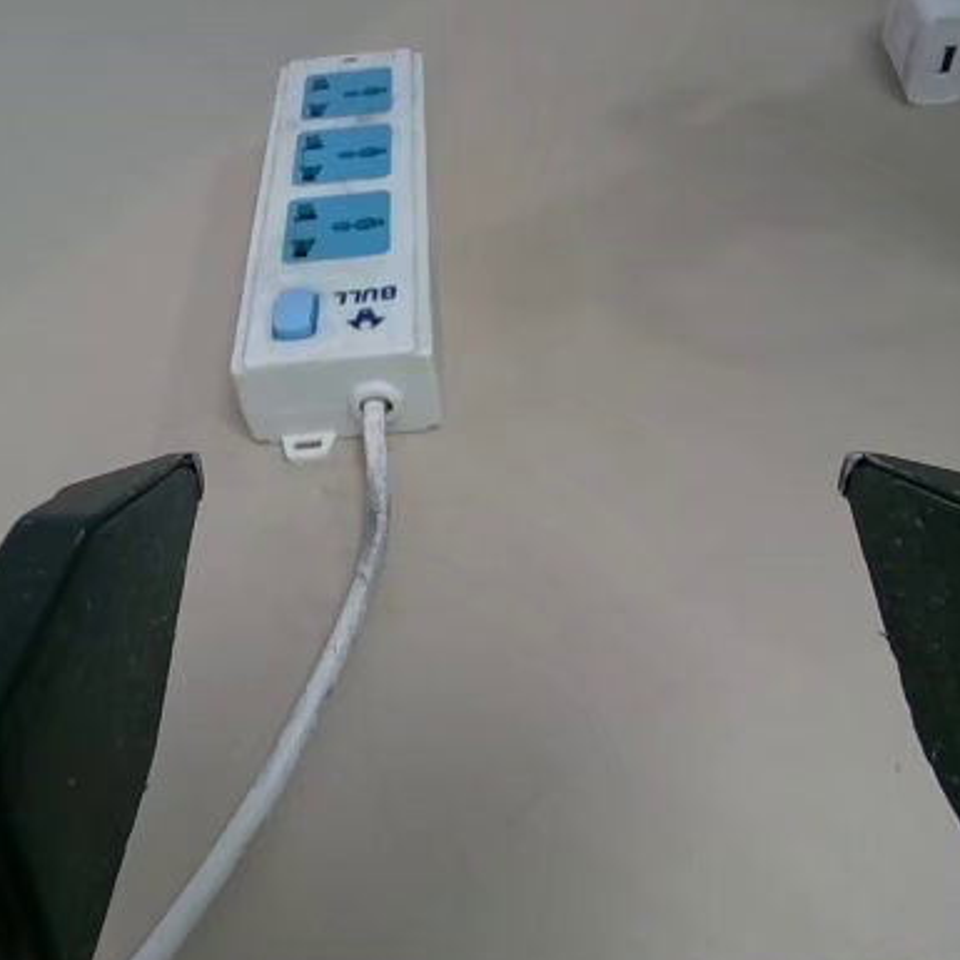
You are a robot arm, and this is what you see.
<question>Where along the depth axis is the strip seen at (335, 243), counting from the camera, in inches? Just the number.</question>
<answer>12.0</answer>
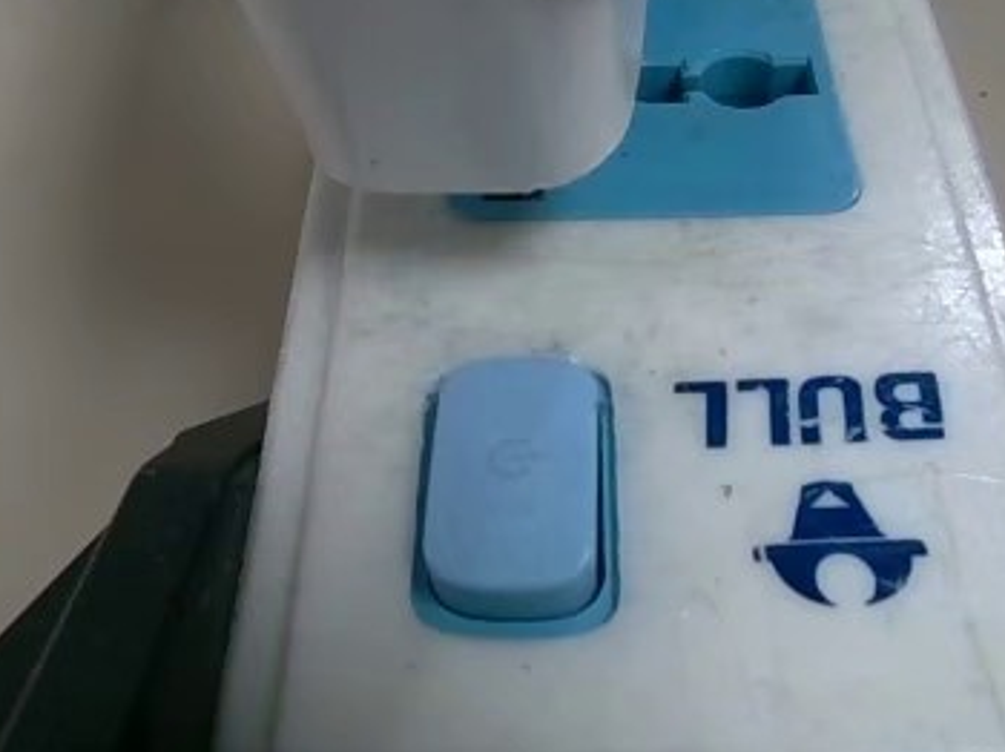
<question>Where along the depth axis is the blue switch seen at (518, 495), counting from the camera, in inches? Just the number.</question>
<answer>2.8</answer>
